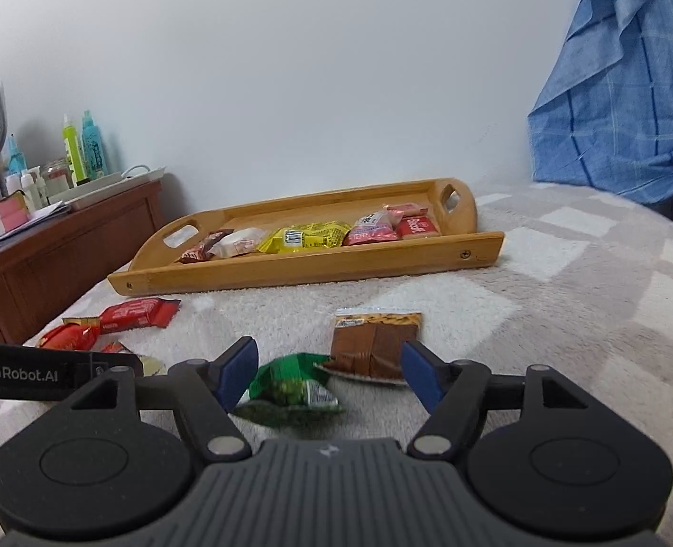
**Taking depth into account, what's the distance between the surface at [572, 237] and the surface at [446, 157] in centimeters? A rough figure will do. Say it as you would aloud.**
Forty-four centimetres

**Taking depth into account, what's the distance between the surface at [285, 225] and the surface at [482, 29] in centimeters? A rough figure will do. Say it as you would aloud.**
Fifty-seven centimetres

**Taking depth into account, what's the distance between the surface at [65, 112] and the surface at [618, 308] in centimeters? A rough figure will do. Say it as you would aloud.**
One hundred twenty centimetres

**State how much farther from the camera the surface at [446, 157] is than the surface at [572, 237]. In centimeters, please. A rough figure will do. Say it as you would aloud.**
Thirty-nine centimetres

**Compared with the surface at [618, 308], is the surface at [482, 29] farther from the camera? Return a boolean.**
True

